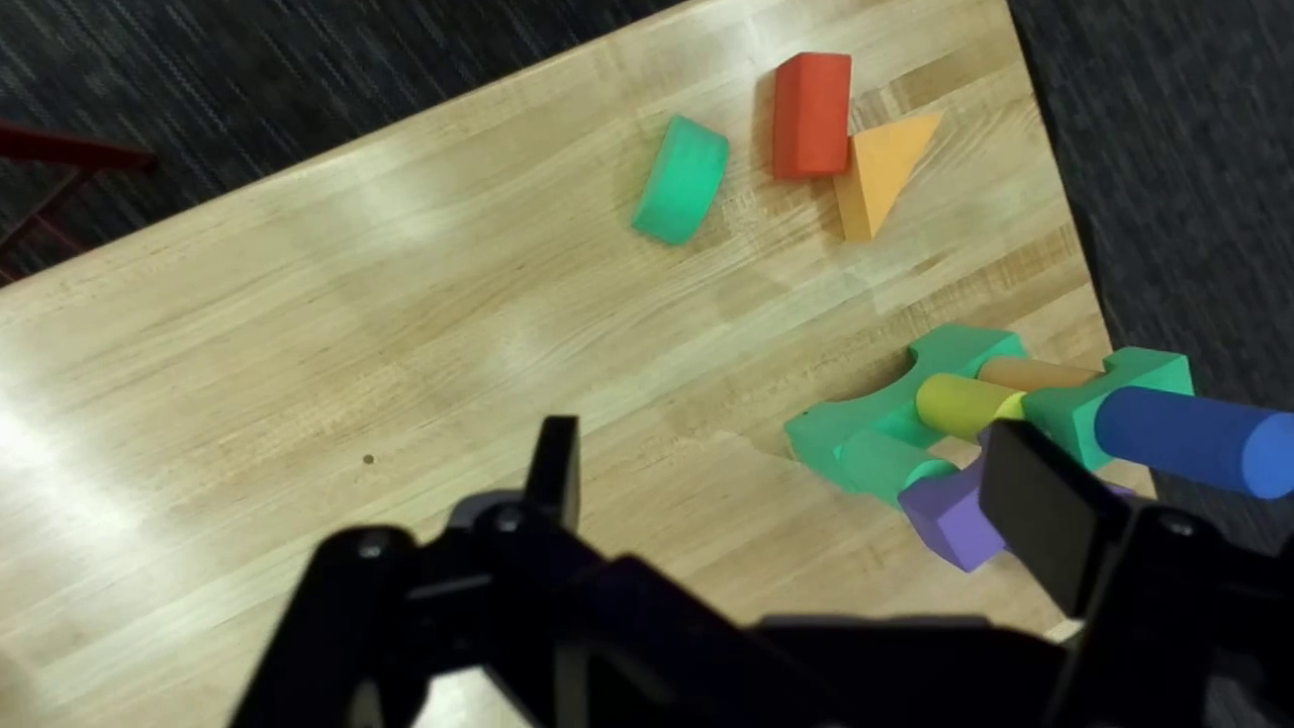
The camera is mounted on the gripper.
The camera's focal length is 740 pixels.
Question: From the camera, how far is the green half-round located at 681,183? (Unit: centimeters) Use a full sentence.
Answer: The green half-round located at 681,183 appears at a camera distance of 46.5 cm.

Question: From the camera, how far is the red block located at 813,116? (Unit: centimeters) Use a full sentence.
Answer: The red block located at 813,116 appears at a camera distance of 47.9 cm.

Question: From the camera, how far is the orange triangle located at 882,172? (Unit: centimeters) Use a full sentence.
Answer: The orange triangle located at 882,172 appears at a camera distance of 49.8 cm.

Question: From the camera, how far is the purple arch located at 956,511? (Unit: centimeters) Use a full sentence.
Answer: The purple arch located at 956,511 appears at a camera distance of 37.1 cm.

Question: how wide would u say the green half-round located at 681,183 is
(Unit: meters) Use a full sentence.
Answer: The physical width of the green half-round located at 681,183 comes out to 0.043 m.

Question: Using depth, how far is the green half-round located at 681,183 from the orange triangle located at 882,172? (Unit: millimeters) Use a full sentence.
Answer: The distance separating the green half-round located at 681,183 and the orange triangle located at 882,172 is roughly 141 mm.

